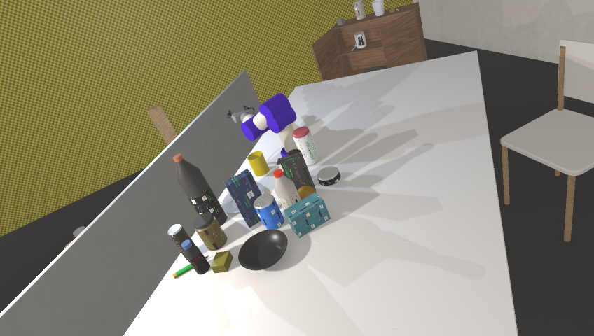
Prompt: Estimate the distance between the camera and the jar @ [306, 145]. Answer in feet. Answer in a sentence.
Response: In camera coordinates, the jar @ [306, 145] has a depth of 4.8 feet.

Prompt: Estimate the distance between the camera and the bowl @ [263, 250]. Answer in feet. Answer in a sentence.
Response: In camera coordinates, the bowl @ [263, 250] has a depth of 3.9 feet.

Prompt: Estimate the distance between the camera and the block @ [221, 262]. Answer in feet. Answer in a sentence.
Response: In camera coordinates, the block @ [221, 262] has a depth of 3.9 feet.

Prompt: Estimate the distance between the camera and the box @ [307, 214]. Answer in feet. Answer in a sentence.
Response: In camera coordinates, the box @ [307, 214] has a depth of 3.8 feet.

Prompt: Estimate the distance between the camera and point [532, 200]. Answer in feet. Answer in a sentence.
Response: In camera coordinates, point [532, 200] has a depth of 7.1 feet.

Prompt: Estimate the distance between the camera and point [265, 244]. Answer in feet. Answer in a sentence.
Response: In camera coordinates, point [265, 244] has a depth of 4.0 feet.

